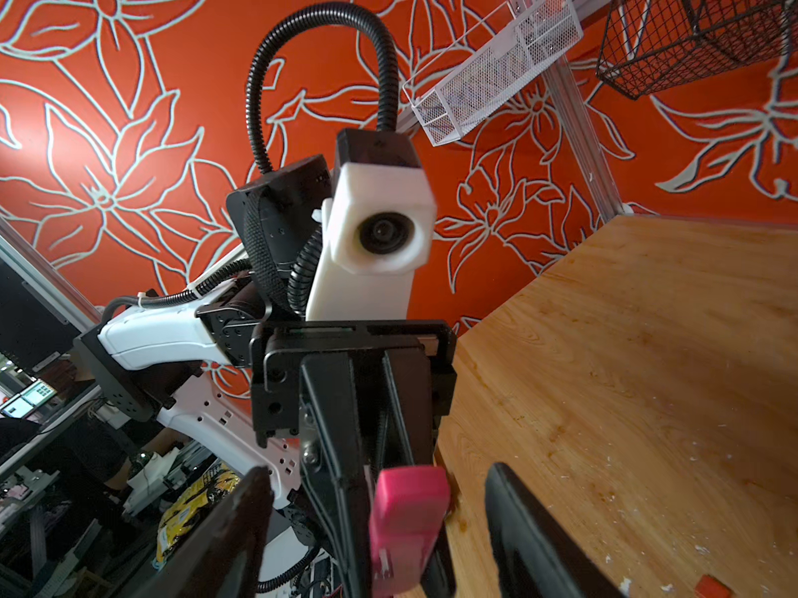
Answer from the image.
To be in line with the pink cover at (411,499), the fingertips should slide 8mm to the right.
